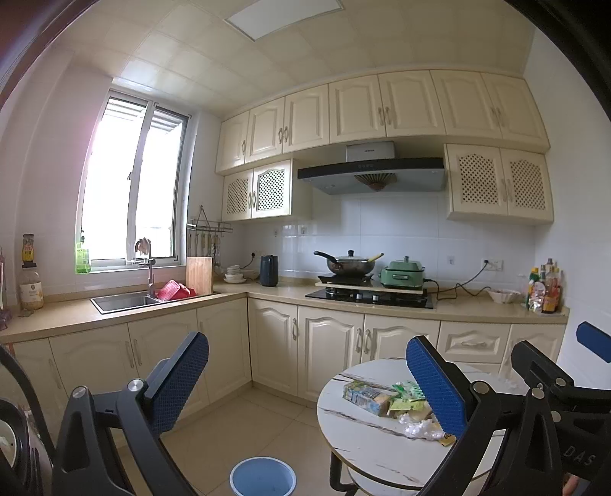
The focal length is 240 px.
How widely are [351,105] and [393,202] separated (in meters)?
0.811

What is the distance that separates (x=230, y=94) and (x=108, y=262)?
5.668 ft

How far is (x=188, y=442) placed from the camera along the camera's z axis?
981 millimetres

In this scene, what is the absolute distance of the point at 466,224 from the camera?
1.510 m

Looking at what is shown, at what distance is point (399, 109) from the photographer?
4.345ft

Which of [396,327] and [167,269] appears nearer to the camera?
[396,327]

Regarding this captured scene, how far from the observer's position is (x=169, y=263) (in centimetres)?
165.2

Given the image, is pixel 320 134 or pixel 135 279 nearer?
pixel 135 279

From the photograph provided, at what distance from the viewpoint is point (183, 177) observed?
1.860 m

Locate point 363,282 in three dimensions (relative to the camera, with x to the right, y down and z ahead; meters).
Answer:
(0.341, 0.087, 1.476)

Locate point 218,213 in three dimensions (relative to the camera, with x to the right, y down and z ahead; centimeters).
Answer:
(-82.7, -50.3, 210.9)

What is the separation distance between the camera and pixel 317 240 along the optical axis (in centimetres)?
203.6

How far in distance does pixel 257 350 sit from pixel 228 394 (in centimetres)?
39.8

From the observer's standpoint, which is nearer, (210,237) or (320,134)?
(320,134)

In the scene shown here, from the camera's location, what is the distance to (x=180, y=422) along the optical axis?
3.601 ft

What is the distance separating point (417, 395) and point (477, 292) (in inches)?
52.28

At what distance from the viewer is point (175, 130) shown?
1.782m

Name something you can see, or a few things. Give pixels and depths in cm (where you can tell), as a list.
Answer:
- carton (364, 395): 55.2 cm
- table (366, 442): 37.8 cm
- bin (263, 476)
